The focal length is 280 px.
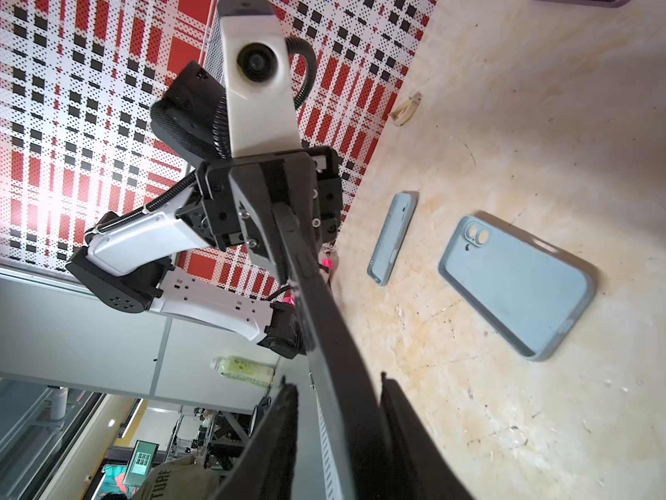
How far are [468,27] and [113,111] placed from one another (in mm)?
771

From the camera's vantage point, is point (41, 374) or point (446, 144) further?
point (41, 374)

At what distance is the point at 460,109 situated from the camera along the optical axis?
403 mm

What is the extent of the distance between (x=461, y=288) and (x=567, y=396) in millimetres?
129

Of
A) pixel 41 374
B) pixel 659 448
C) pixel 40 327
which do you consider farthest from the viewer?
pixel 41 374

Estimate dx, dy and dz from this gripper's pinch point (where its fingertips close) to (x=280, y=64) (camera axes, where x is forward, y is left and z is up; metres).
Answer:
(0.061, 0.030, 0.147)

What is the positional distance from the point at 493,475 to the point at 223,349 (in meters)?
0.947

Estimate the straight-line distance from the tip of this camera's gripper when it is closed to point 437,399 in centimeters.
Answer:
24.6

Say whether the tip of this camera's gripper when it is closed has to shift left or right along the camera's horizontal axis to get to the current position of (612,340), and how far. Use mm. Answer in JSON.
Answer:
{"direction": "right", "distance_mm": 176}

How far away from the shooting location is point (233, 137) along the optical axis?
18.0cm

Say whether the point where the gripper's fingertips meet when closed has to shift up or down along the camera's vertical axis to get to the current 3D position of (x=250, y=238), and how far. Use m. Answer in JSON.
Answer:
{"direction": "up", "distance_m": 0.056}

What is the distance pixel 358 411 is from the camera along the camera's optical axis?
6.4 cm

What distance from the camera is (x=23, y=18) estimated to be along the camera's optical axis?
22.75 inches

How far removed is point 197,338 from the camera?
98.1 cm

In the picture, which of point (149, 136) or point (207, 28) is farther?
point (149, 136)

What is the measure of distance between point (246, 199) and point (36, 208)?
90.6 cm

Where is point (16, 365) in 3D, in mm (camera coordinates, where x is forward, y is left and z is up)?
(915, 1006, -342)

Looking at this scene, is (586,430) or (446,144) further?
(446,144)

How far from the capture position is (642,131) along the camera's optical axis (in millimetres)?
188

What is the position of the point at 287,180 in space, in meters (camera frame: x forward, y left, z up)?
(0.174, 0.028, 0.041)

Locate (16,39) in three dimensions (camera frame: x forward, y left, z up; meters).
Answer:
(0.590, 0.663, 0.413)

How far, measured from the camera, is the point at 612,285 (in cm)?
18.1

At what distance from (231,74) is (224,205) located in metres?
0.081

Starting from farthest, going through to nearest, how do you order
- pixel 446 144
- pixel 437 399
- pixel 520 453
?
pixel 446 144, pixel 437 399, pixel 520 453

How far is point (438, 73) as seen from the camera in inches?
19.67

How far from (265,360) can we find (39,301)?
2.283ft

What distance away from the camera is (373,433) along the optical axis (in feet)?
0.205
